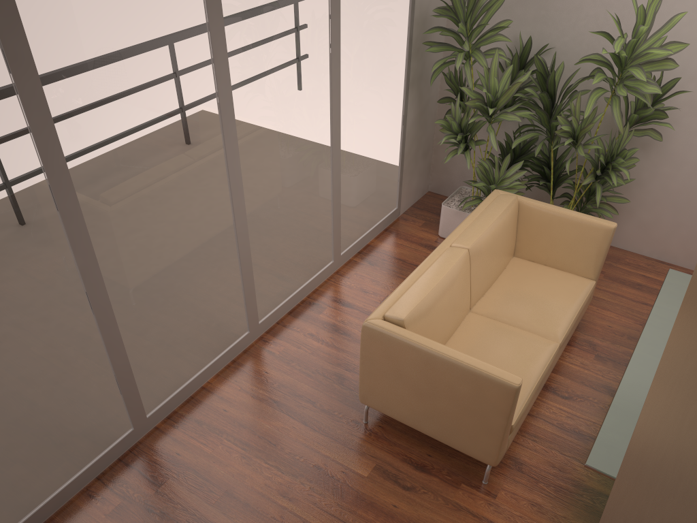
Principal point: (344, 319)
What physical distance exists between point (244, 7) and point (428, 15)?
7.03ft

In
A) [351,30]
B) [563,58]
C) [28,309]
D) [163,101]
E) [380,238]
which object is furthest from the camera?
[380,238]

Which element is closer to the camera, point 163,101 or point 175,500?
point 163,101

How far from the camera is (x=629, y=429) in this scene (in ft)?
9.54

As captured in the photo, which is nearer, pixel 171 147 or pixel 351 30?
pixel 171 147

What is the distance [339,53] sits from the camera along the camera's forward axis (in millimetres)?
3821

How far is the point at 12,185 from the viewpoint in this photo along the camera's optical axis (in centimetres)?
234

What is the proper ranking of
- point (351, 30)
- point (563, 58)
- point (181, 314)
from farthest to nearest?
point (563, 58) → point (351, 30) → point (181, 314)

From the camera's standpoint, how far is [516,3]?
4556 mm

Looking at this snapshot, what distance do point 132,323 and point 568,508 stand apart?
2510 millimetres

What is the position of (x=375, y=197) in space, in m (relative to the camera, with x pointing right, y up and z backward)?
(0.26, 1.01, -4.98)

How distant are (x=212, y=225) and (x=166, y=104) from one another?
756mm

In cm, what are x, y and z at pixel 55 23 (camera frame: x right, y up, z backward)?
(-108, 111, -225)

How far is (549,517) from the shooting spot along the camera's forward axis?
3.17 metres

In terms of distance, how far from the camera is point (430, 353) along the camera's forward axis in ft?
9.85

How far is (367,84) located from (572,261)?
1.89 meters

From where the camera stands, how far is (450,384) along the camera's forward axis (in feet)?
9.95

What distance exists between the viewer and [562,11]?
4412 millimetres

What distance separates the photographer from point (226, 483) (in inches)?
131

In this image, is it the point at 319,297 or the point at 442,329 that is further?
the point at 319,297

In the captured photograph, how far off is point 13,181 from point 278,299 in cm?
214

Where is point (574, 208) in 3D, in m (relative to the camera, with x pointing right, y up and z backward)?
(1.79, 0.87, -4.67)

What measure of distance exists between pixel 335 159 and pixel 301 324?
3.94 ft
